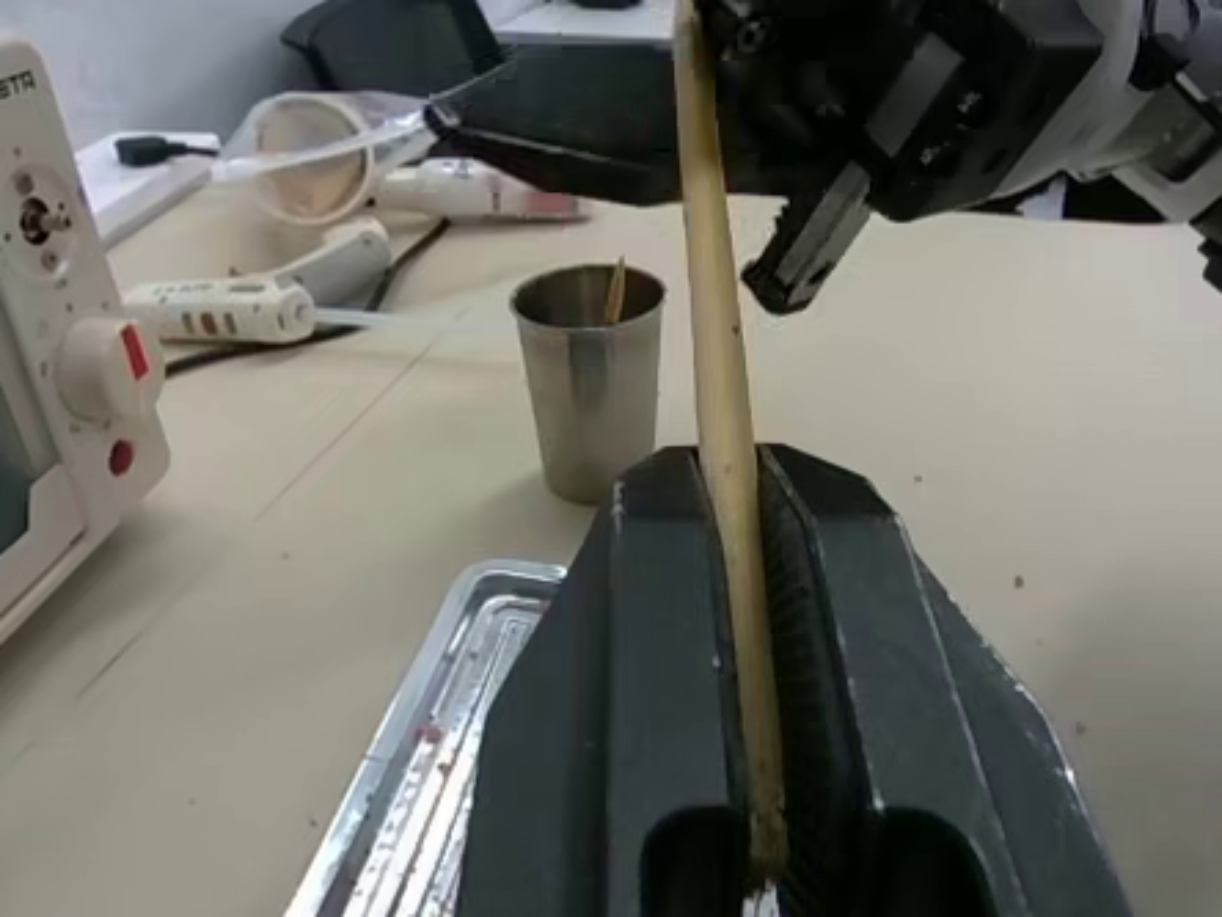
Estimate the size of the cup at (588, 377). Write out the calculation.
Real size ≈ 9.7 cm
Opposite edges: (588, 265), (588, 502)
Size in pixels = 502 - 265 = 237 px
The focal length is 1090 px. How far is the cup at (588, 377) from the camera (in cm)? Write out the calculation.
Depth = focal length * real size / size in pixels = 1090 * 9.7 / 237 = 44.6 cm
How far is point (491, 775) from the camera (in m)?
0.063
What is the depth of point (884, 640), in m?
0.067
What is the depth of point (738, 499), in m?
0.089
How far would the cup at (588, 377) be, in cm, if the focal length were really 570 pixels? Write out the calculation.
Depth = focal length * real size / size in pixels = 570 * 9.7 / 237 = 23.3 cm
